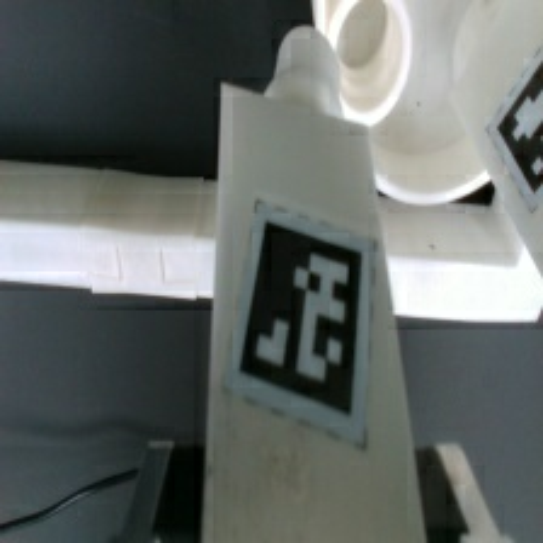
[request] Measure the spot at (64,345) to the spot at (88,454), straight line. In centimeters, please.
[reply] 6.2 cm
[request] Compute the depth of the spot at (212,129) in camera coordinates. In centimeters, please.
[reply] 19.3 cm
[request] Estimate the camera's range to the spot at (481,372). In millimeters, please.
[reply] 249 mm
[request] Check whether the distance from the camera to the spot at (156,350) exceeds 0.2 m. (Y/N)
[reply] Y
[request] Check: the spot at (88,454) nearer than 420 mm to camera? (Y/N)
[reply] Y
